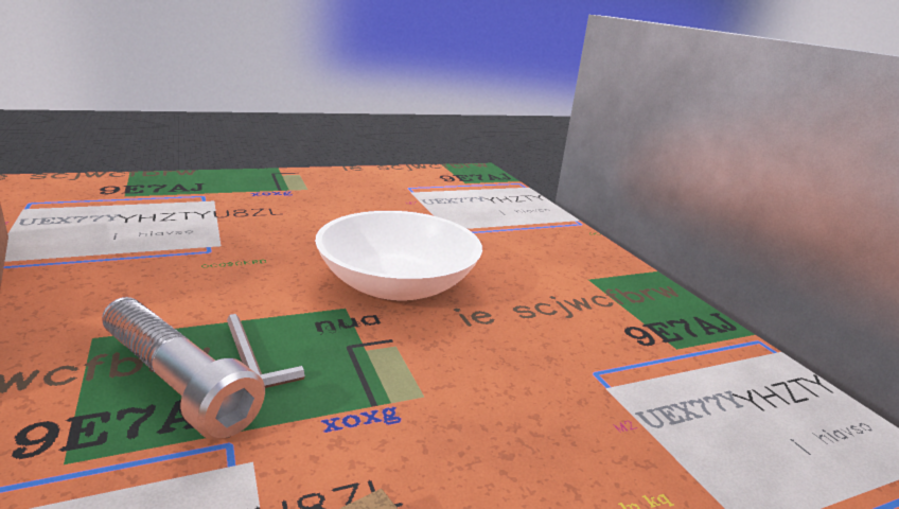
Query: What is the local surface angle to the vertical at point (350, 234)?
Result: around 32 deg
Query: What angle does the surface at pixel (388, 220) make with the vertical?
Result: around 24 deg
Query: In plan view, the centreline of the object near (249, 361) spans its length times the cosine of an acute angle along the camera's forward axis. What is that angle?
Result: around 31 deg
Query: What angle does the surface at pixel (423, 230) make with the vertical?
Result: around 31 deg
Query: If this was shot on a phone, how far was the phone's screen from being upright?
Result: around 25 deg
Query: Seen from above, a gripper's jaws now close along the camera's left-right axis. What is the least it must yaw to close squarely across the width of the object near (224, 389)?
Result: around 53 deg
